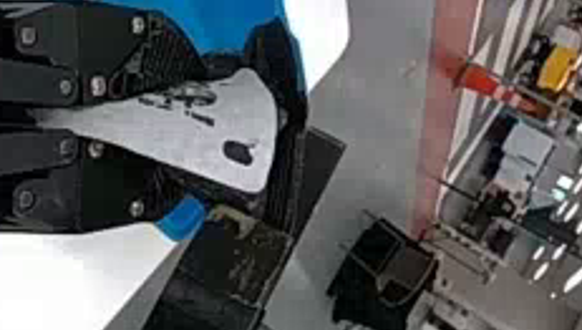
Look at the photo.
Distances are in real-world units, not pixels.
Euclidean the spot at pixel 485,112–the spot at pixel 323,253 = 423 cm
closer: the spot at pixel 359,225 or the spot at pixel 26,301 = the spot at pixel 26,301
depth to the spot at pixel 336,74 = 284 cm
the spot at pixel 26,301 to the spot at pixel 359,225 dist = 446 cm
